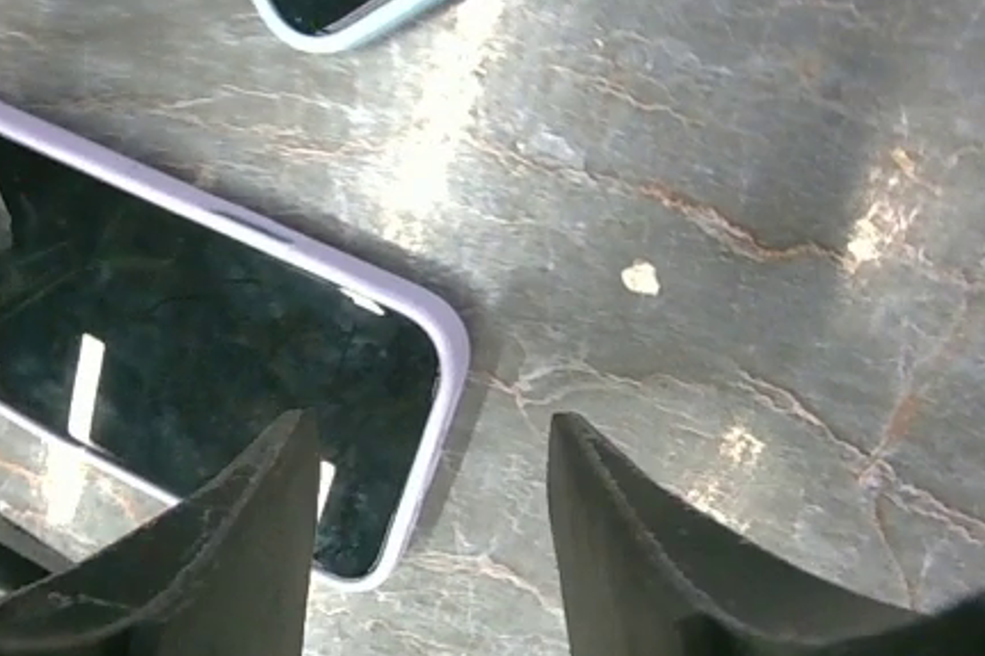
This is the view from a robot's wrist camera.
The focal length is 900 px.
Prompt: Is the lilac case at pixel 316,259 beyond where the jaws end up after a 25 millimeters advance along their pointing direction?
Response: yes

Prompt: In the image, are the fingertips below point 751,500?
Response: No.

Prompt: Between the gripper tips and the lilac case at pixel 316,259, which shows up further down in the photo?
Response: In the photo, the gripper tips appear further down.

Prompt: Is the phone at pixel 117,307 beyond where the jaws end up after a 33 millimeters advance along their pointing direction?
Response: yes

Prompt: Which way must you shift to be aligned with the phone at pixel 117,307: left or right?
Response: The answer is left.

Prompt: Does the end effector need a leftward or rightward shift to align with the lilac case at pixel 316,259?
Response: Looks like left.

